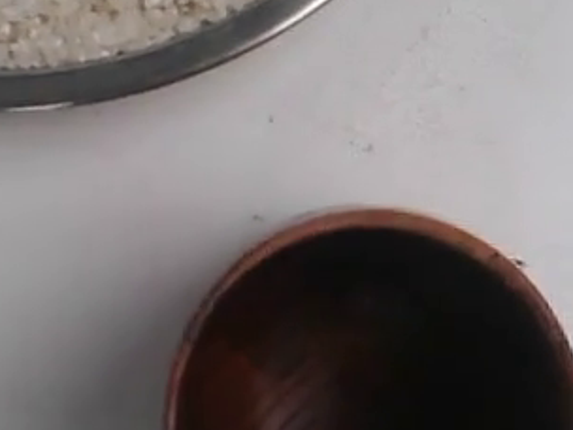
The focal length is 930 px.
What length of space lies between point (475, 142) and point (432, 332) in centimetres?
5.1

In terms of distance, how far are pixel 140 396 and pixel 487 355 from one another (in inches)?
3.36

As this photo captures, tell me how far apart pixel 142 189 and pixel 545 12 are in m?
0.110

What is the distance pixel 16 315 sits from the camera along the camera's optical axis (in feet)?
0.739

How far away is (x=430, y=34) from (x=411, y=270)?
0.240ft

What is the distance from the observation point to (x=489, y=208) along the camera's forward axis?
0.745 ft

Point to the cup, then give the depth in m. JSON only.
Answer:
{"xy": [377, 423], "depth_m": 0.212}

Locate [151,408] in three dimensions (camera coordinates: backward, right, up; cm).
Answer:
(-22.2, -3.2, -4.6)

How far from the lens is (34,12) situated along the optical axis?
194 millimetres

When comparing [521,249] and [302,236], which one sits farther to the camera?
[521,249]

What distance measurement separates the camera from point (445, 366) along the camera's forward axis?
0.686 ft

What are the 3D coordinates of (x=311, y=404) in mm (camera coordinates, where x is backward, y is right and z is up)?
(-213, 6, -44)

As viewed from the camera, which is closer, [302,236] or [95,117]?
[302,236]

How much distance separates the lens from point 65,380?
0.223 metres

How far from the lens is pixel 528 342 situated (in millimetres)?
158

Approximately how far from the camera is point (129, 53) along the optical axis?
19.6 cm

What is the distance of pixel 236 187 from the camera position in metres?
0.228
